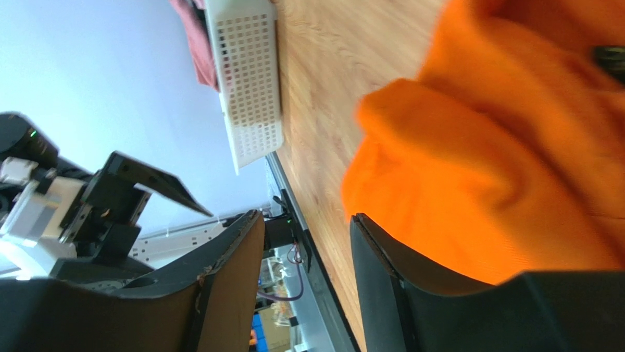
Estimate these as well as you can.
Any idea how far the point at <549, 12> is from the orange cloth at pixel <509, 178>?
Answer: 6.6 cm
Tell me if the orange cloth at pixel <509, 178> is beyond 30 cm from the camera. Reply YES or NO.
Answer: NO
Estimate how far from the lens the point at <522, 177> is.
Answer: 14.5 cm
